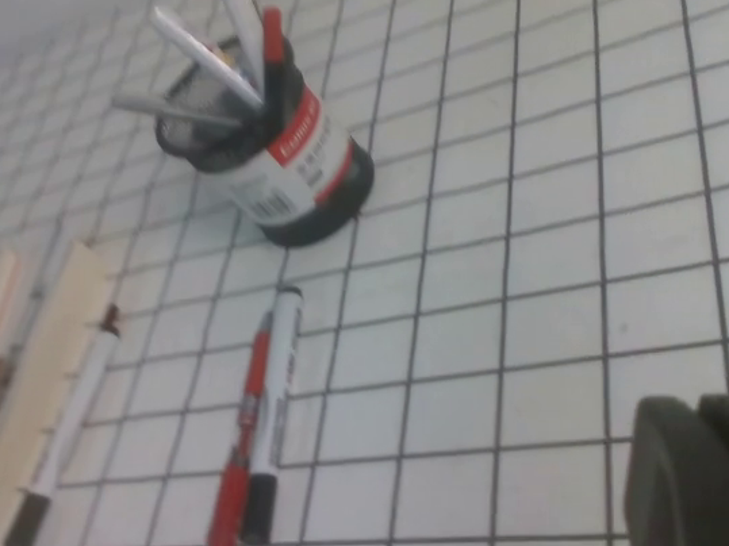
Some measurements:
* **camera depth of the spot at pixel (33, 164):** 67.9 cm
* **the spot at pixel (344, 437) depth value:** 38.7 cm
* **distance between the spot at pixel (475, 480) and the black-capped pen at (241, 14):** 24.2 cm
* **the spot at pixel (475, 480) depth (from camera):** 34.1 cm
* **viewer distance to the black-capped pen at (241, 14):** 39.6 cm
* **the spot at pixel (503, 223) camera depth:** 40.6 cm
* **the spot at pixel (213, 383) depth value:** 44.7 cm
